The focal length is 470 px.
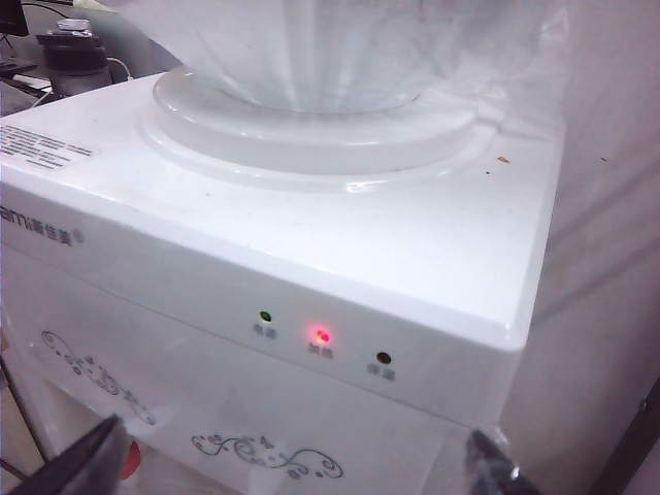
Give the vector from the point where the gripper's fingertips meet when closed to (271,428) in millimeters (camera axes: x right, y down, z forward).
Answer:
(-20, 44, 115)

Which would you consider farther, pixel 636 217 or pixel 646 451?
pixel 646 451

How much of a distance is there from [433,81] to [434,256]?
0.307 ft

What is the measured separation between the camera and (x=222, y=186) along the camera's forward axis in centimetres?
21.5

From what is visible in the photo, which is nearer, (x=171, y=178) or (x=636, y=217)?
(x=171, y=178)

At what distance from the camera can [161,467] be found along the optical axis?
0.995 feet

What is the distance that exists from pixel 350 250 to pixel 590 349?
0.38 m

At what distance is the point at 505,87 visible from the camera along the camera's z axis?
276 millimetres

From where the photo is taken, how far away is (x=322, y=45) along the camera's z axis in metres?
0.19

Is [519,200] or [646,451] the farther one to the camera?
[646,451]

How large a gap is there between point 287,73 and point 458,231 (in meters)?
0.10

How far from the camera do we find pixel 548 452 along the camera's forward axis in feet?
1.75

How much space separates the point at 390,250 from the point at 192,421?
0.14m

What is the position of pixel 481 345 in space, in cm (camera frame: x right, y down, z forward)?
(4.6, 3.2, 14.8)

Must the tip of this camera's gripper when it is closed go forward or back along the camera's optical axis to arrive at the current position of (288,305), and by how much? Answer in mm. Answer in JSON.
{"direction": "forward", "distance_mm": 76}

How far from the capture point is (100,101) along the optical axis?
0.30 metres

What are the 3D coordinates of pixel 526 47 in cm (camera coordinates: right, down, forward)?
(8.7, -9.0, 21.5)

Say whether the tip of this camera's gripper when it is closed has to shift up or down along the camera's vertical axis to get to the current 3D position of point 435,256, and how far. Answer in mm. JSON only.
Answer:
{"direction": "up", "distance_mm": 33}

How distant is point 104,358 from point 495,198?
213 mm

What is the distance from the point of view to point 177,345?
211 mm

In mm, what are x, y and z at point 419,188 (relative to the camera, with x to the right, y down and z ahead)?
(40, -28, 224)

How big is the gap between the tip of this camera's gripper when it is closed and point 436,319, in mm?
72

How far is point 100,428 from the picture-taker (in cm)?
8.6

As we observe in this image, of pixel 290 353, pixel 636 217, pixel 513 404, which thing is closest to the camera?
pixel 290 353

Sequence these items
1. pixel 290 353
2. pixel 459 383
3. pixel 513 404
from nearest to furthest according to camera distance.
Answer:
1. pixel 459 383
2. pixel 290 353
3. pixel 513 404

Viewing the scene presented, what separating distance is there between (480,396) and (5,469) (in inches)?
22.36

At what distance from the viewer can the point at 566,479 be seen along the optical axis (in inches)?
21.22
